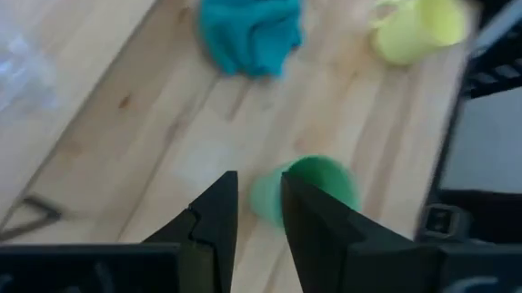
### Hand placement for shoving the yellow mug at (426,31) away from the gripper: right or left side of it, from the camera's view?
left

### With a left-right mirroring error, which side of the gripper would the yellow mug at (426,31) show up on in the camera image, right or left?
left

